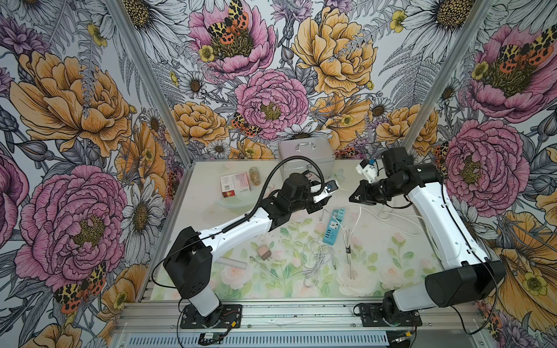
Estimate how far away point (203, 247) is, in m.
0.455
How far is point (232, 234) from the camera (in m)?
0.500
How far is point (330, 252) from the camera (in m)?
0.895
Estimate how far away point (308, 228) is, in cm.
97.2
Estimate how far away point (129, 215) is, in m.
0.804
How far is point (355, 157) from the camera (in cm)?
128.3
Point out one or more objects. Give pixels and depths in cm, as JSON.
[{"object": "teal power strip", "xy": [330, 237], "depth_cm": 91.8}, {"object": "white coiled usb cable", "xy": [314, 255], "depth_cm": 89.4}, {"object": "small amber bottle", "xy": [255, 176], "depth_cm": 113.4}, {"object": "red white medicine box", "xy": [230, 184], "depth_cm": 108.1}, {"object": "aluminium rail frame", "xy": [127, 319], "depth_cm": 79.7}]
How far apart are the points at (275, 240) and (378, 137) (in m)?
0.759
